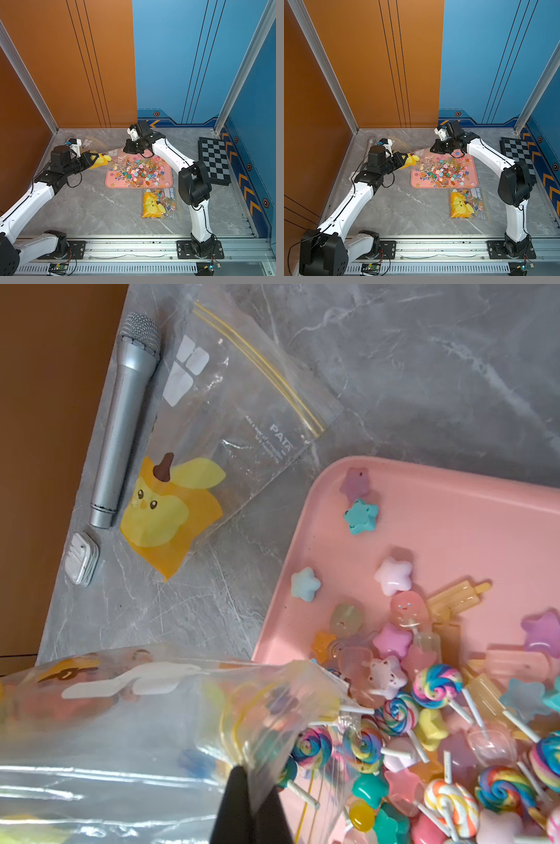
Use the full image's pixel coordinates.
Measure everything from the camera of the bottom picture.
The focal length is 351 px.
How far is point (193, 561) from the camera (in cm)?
36.5
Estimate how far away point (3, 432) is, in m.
0.474
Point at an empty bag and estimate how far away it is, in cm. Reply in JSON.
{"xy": [222, 442], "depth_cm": 29.4}
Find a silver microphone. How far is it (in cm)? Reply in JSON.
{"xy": [126, 421], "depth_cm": 42.0}
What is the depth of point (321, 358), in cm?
29.2
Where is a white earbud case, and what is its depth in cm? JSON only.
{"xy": [81, 559], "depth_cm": 47.6}
